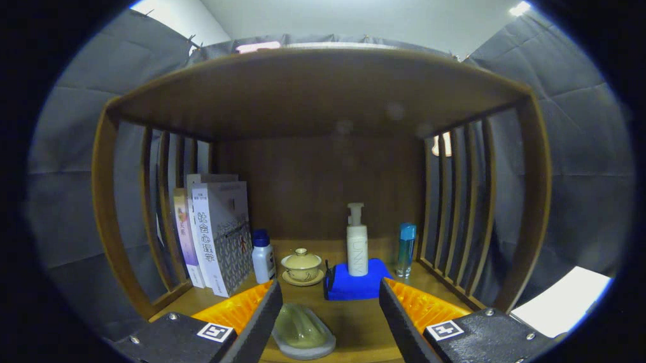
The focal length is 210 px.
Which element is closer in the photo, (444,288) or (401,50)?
(401,50)

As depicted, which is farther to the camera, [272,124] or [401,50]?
[272,124]

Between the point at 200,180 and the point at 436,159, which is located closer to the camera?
the point at 200,180

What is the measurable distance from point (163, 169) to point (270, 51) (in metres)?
0.29

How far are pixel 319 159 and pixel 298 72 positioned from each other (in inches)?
12.21

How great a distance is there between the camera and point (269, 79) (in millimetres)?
204

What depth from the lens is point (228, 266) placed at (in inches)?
13.00

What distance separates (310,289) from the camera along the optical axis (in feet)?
1.19

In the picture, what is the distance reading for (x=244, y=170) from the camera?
49.4 cm

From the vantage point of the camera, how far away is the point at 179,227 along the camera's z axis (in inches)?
12.42

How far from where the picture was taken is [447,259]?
0.34 meters

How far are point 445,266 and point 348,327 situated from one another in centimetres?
24.2

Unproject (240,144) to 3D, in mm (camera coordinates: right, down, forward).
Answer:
(-207, -109, 491)

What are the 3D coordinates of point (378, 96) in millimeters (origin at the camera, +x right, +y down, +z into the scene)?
(73, -133, 253)

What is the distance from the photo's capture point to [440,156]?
391 millimetres

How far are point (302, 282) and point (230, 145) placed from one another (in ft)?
1.35

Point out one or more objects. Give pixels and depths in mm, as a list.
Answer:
- grey dish (302,331): 184 mm
- slim blue bottle (405,248): 393 mm
- blue block (358,283): 355 mm
- wooden top shelf (316,91): 243 mm
- white pump bottle (356,243): 400 mm
- saucer (310,282): 368 mm

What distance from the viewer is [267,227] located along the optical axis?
49.2 centimetres
